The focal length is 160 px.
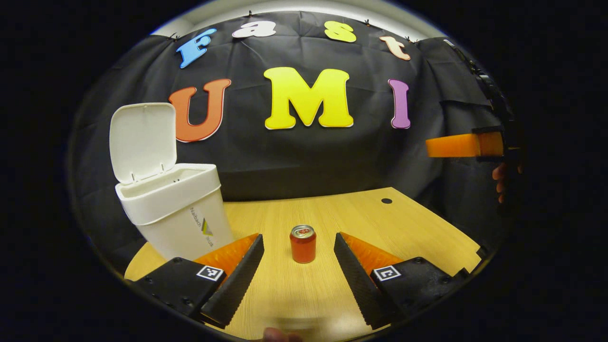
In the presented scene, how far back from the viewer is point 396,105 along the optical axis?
0.549m

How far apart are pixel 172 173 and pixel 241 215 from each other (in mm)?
334

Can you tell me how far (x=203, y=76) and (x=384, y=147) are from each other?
91.6 centimetres

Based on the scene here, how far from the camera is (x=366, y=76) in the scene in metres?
0.509

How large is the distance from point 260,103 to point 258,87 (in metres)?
0.084

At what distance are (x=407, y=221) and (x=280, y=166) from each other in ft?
1.806

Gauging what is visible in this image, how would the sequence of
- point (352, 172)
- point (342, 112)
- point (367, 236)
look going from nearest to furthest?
point (367, 236), point (342, 112), point (352, 172)

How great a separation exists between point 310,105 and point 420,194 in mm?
877

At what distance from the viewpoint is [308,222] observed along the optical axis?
1.666ft

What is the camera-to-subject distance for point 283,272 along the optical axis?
0.948 ft

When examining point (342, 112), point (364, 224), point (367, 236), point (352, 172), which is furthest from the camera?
point (352, 172)

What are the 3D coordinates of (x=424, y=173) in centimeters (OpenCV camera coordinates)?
(72.7, -0.8, 70.3)

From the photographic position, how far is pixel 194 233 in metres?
0.181

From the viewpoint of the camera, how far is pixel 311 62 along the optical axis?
1.557 feet

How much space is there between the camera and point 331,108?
0.537m

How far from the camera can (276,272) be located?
0.946 ft

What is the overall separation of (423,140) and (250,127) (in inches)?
34.71

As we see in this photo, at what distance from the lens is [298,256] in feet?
1.021

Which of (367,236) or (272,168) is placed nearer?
(367,236)

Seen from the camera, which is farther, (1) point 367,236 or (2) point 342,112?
(2) point 342,112

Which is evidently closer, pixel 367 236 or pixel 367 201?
pixel 367 236

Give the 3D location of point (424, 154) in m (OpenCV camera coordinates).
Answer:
(0.695, -0.131, 0.664)

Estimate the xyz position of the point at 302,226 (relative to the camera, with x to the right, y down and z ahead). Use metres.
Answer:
(-0.002, 0.132, 0.323)
